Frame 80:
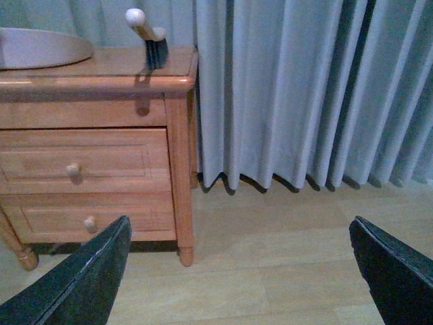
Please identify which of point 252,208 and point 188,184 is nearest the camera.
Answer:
point 188,184
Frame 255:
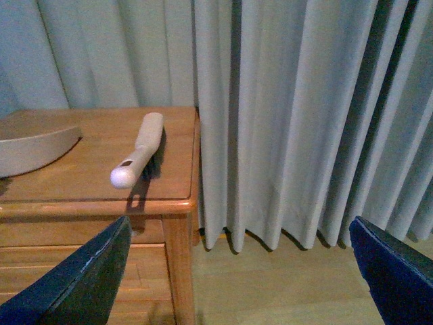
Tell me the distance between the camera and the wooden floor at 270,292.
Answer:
80.6 cm
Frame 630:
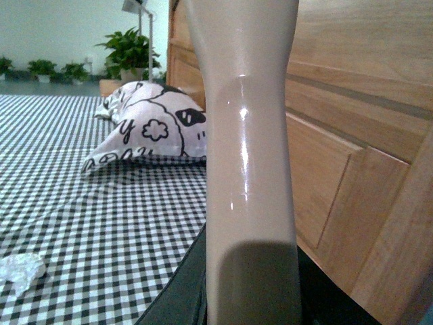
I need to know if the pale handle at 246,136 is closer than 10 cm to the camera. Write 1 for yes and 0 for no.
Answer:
1
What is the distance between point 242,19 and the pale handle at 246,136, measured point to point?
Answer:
3.8 cm
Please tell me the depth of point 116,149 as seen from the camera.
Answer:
67.8 cm
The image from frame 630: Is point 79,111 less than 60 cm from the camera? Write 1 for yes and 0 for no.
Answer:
0
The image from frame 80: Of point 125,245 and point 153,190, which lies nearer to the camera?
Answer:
point 125,245
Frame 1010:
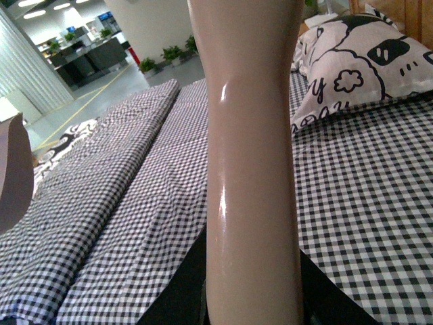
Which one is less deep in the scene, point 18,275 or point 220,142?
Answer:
point 220,142
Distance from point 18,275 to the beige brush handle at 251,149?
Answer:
93.3 cm
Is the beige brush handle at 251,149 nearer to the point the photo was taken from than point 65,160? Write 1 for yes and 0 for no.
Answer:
1
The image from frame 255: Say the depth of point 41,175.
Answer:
42.7 cm
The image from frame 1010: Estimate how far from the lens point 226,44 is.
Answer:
7.9 cm
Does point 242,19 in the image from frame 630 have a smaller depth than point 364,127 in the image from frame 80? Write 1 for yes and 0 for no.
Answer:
1
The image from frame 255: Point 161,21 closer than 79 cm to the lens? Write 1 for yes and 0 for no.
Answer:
1
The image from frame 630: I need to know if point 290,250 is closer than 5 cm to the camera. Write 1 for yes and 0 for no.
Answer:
0
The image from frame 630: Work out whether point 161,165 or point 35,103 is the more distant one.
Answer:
point 35,103
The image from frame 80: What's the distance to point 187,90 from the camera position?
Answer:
46.9 cm
